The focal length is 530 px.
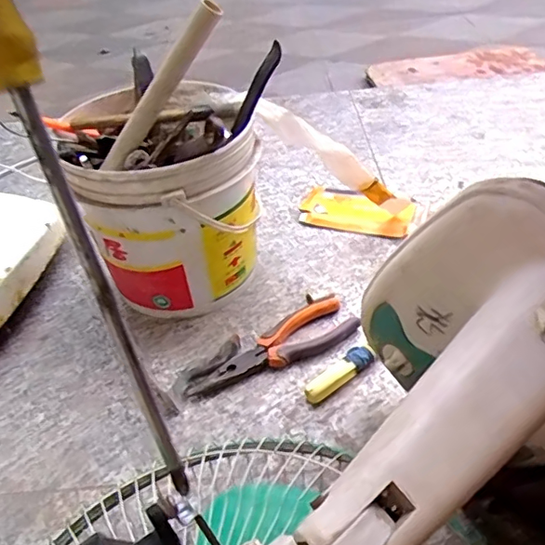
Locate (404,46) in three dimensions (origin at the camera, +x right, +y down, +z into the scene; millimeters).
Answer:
(421, -722, 1710)

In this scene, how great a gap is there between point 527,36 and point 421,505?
1909 mm

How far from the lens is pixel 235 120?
1.743ft

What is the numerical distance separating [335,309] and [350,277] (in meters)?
0.064

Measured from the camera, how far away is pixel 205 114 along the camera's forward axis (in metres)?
0.523

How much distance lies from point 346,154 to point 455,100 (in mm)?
476

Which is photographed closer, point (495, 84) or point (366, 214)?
point (366, 214)

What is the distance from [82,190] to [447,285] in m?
0.324

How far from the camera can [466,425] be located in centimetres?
23.9

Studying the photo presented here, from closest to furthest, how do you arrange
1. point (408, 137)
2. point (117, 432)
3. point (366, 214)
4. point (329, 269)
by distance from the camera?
point (117, 432), point (329, 269), point (366, 214), point (408, 137)

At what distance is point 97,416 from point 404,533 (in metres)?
0.352

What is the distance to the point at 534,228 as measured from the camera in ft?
0.954

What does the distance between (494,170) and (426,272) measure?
0.507 m

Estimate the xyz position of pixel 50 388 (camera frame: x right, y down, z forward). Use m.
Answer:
(-0.218, 0.114, 0.525)

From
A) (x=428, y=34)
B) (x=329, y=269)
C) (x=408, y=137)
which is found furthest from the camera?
(x=428, y=34)

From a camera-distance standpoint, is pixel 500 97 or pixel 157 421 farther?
pixel 500 97

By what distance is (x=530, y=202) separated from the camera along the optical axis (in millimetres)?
292

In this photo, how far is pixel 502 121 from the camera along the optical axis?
88.4cm

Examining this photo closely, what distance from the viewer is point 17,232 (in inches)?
28.62

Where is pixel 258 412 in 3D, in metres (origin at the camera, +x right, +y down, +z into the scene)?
(-0.013, 0.129, 0.494)

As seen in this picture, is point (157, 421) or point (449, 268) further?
point (449, 268)

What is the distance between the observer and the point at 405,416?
0.249 meters

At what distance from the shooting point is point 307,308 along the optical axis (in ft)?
1.873
